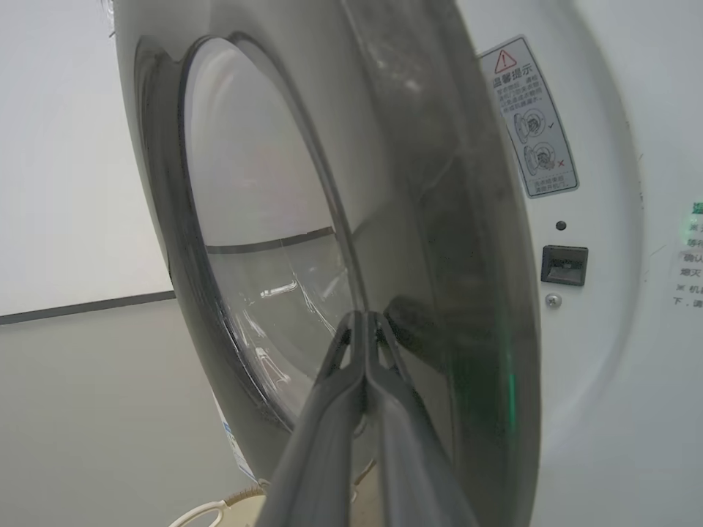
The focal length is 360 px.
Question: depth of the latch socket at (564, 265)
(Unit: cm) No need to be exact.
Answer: approx. 15 cm

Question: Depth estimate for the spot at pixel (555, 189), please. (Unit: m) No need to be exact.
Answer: approx. 0.14 m

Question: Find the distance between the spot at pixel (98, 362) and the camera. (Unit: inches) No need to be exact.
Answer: approx. 40 in

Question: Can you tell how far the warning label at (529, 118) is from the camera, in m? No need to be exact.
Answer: approx. 0.14 m

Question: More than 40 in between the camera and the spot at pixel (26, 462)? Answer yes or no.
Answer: no

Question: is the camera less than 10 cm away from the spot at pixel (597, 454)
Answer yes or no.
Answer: no

